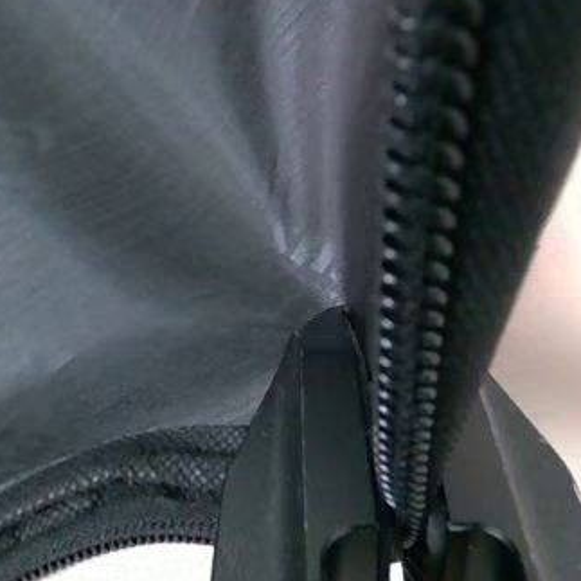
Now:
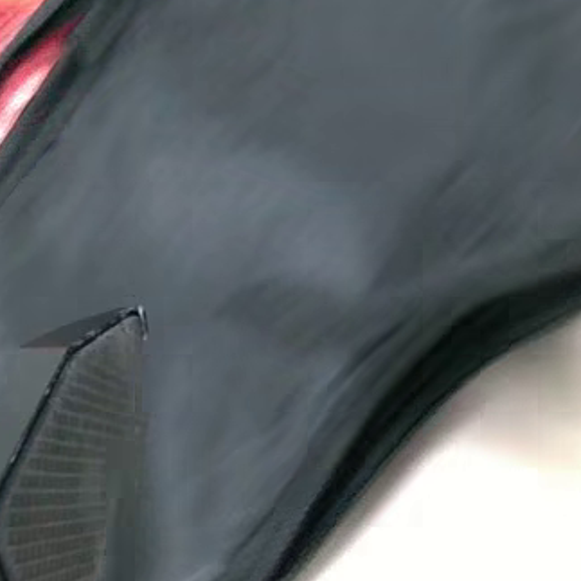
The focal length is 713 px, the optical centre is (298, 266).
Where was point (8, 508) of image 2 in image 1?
on the gripper
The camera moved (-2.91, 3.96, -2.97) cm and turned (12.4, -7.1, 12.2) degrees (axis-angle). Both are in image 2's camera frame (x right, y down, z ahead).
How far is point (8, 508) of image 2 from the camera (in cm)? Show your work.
Same point in image 1: it moves with the camera, so can't triangulate
Depth ~ 6.3 cm
